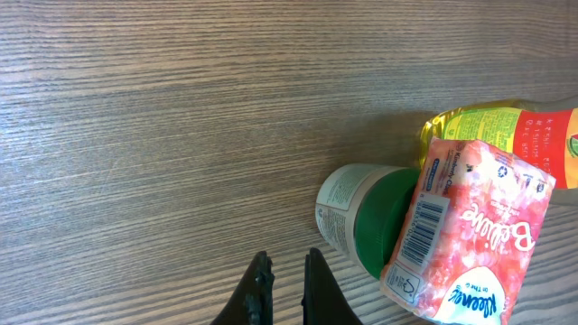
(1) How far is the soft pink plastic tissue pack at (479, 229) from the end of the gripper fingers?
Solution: Something like 8.1cm.
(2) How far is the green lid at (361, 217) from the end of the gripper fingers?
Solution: Something like 6.9cm.
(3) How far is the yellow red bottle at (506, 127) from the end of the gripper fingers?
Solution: Something like 16.2cm.
